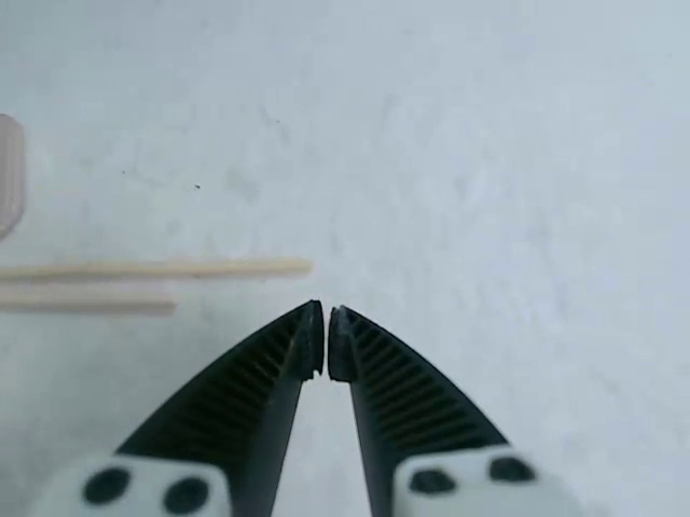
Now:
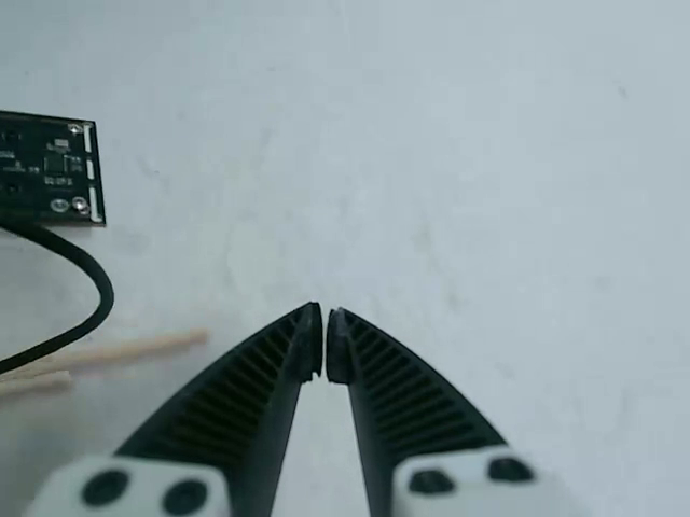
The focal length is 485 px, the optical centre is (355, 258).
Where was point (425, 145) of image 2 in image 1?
[554, 138]
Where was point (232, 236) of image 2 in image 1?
[344, 199]
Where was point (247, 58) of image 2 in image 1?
[379, 19]
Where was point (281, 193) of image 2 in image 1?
[398, 163]
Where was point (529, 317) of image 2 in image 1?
[642, 336]
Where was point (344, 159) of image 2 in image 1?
[466, 139]
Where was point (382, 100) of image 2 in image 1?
[514, 83]
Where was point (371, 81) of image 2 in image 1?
[505, 61]
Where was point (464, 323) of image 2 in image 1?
[571, 330]
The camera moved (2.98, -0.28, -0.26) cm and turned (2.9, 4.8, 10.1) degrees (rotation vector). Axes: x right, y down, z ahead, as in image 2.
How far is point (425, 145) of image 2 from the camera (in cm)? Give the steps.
Same point in image 1: (554, 138)
Lens distortion: small
Without the rotation = (554, 138) rotated by (-2.9, -4.8, -10.1) degrees = (485, 139)
Shift in x = 485 − 425 = 60 px
Pixels from centre = 485 − 355 = 130 px
Depth = (focal length × move right − pixels from centre × move ahead) / shift = (485 × 2.98 − 130 × (-0.26)) / 60 = (1445.3 − (-33.8)) / 60 = 1479.1 / 60 = 24.7 cm
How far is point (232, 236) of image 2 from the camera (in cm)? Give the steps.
Same point in image 1: (344, 199)
Lens distortion: small
Without the rotation = (344, 199) rotated by (-2.9, -4.8, -10.1) degrees = (295, 230)
Shift in x = 295 − 232 = 63 px
Pixels from centre = 295 − 355 = -60 px
Depth = (focal length × move right − pixels from centre × move ahead) / shift = (485 × 2.98 − (-60) × (-0.26)) / 63 = (1445.3 − 15.6) / 63 = 1429.7 / 63 = 22.7 cm
